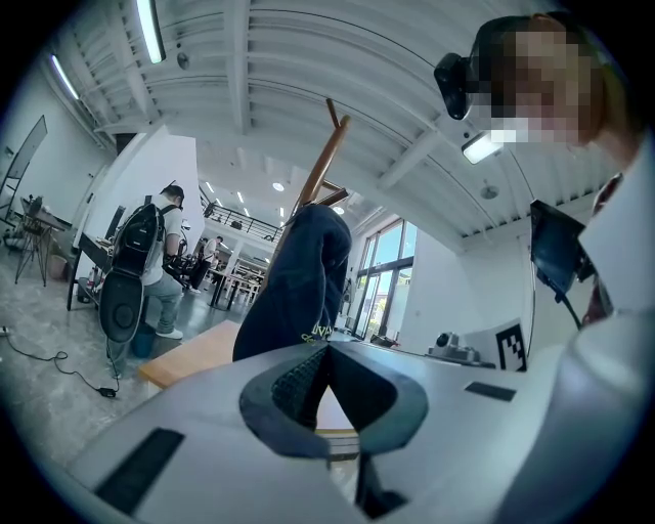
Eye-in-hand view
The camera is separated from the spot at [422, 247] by 3.45m.
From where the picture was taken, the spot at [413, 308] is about 3.26m away.
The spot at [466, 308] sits 2.09m from the camera.
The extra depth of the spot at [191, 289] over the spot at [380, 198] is 1.50m.
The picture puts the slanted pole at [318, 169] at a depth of 0.30m.
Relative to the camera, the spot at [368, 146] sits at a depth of 1.51m.
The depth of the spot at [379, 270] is 5.23m.
